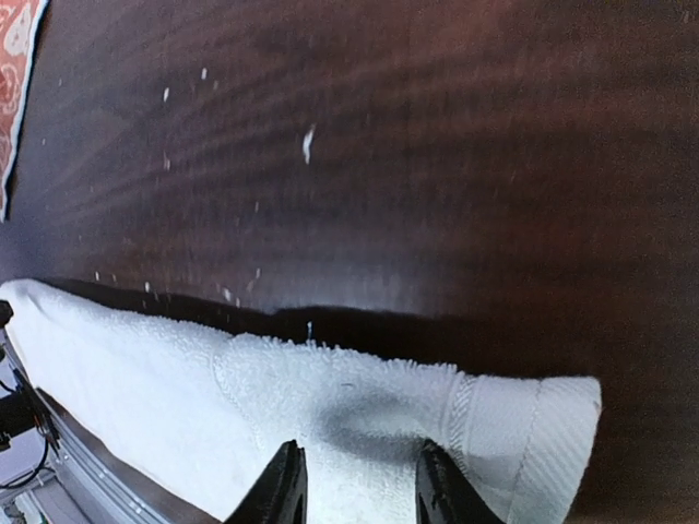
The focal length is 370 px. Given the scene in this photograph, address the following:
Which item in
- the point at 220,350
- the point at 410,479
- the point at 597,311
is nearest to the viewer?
the point at 597,311

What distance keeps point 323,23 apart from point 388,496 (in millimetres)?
134

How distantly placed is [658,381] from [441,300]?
0.189 feet

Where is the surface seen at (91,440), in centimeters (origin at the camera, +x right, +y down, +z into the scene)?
(-25.2, 17.3, 26.2)

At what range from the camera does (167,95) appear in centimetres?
11.2

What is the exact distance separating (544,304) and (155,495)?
286 mm

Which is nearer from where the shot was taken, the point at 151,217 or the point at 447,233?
the point at 447,233

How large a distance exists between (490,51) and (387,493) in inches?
4.73

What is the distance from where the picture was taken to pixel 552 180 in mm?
67

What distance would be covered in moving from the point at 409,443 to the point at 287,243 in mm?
63

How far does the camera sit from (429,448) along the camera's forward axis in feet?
0.273

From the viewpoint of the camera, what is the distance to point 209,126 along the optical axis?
105mm

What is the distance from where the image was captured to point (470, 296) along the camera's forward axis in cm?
8.0

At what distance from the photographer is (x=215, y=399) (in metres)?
0.121

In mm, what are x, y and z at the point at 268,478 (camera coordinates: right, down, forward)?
(-19, 49, 71)

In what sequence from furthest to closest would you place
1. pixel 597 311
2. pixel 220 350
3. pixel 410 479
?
1. pixel 220 350
2. pixel 410 479
3. pixel 597 311

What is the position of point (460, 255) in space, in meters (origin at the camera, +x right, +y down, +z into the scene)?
(0.023, -0.001, 0.079)

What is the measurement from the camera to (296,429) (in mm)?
105

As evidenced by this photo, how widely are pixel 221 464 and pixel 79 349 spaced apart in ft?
0.432

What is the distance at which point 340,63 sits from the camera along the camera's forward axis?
0.082 meters

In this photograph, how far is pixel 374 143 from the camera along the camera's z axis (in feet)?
0.272

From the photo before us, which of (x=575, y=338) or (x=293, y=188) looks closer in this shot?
(x=575, y=338)

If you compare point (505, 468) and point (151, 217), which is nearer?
point (505, 468)
